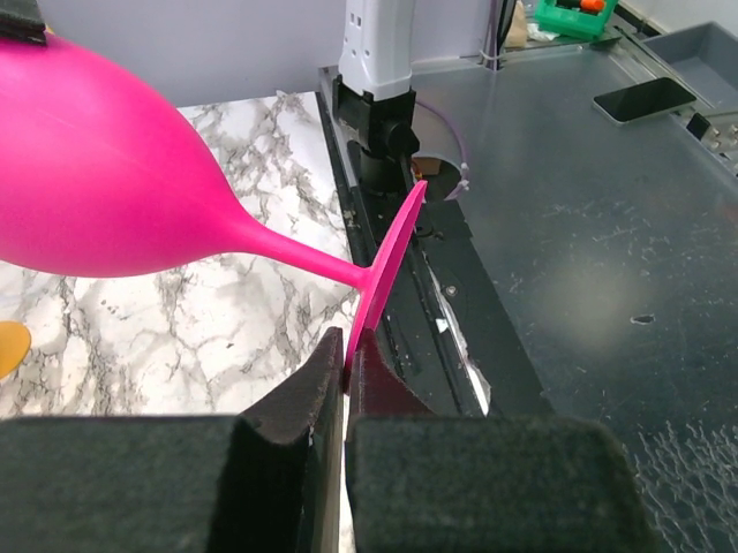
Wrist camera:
Q: Depth reading at the thin pink disc located at (386, 271)?
A: 15.5 cm
Q: distance camera the surface at (473, 43)
A: 76.9 cm
Q: How much greater is the camera distance to the surface at (203, 89) than to the surface at (126, 189)?
A: 60.5 cm
Q: the depth at the surface at (434, 152)?
A: 63.6 cm
Q: depth check: the surface at (210, 43) vs the surface at (345, 119), which is farther
A: the surface at (210, 43)
Q: Is the surface at (122, 369) more than 110 cm from where the picture was taken?
A: no
